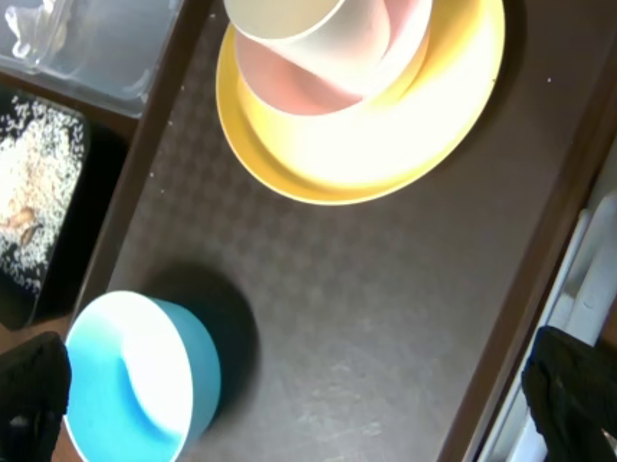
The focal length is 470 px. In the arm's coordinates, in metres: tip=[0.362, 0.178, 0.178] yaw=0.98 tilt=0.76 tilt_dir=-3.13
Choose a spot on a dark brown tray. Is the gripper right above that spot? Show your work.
Dark brown tray: at (390, 284)
Going straight down, the gripper lands at: (449, 318)
Offset right in the image ≈ -0.032 m
Offset up in the image ≈ 0.018 m
Image right, in the arm's axes = (cos(yaw), sin(yaw)) = (cos(0.98), sin(0.98)) = (0.557, 0.830)
Image up, in the arm's axes = (-sin(yaw), cos(yaw)) = (-0.830, 0.557)
Move = offset right × image right + offset up × image up = -0.032 × (0.557, 0.830) + 0.018 × (-0.830, 0.557) = (-0.033, -0.017) m
Goal = tip + move = (0.362, 0.178) + (-0.033, -0.017) = (0.329, 0.161) m
Distance to move = √((-0.033)² + (-0.017)²) = 0.037 m
Lined up (within 0.02 m)? 0.037 ≥ 0.02, so no
